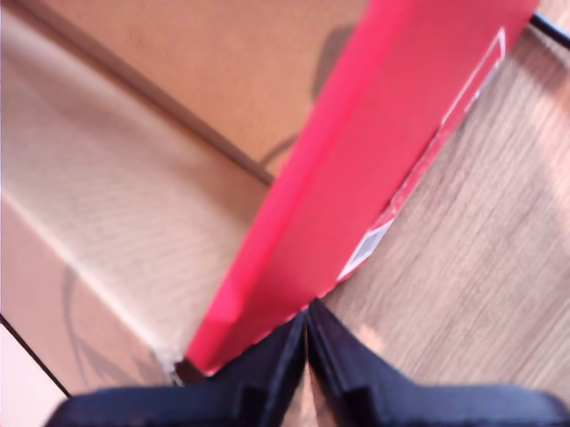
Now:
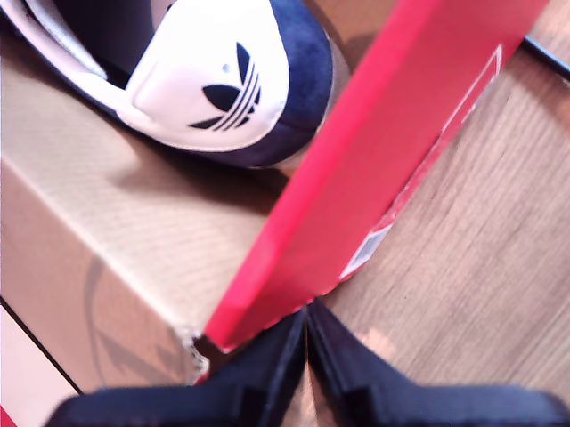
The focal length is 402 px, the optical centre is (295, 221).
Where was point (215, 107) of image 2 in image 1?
moved
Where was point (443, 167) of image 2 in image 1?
[449, 152]
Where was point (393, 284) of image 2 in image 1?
[401, 273]
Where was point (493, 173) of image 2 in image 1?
[502, 155]
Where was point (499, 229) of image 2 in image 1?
[509, 213]
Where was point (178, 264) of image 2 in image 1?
moved
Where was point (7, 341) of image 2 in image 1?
[4, 345]
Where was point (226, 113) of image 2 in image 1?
moved
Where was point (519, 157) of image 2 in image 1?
[528, 138]
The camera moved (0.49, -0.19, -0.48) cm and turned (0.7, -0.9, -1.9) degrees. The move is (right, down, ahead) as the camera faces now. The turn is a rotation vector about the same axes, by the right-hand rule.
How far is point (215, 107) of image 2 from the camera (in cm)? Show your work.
In image 1: it moved, so can't triangulate
Depth ≈ 10.2 cm
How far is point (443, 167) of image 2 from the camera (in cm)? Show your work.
In image 1: (449, 152)
Lens distortion: small
Corrected for the turn = (449, 152) rotated by (-0.7, 0.9, 1.9) degrees = (458, 162)
Shift in x = 458 − 443 = 15 px
Pixels from centre = 458 − 295 = 163 px
Depth = (focal length × move right − pixels from centre × move ahead) ÷ shift = (402 × 0.49 − 163 × (-0.48)) ÷ 15 = (196.98 − (-78.24)) ÷ 15 = 275.22 ÷ 15 = 18.3 cm
